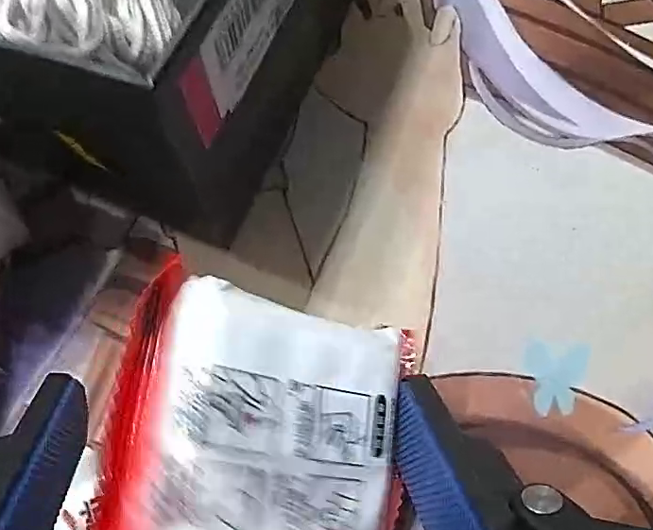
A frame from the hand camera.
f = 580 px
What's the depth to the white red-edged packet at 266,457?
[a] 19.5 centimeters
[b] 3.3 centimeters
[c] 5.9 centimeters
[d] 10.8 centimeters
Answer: d
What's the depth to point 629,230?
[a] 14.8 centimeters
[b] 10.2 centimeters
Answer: a
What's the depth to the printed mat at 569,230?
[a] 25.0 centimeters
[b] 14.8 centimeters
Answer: b
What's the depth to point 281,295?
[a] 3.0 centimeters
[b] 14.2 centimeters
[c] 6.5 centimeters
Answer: b
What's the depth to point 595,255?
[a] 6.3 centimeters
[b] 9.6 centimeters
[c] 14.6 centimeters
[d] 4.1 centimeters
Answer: c
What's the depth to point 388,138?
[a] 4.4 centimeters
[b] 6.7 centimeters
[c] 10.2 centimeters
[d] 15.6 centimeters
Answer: d
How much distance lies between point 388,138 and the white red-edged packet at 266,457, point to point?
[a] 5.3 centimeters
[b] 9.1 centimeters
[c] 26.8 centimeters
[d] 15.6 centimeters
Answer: b
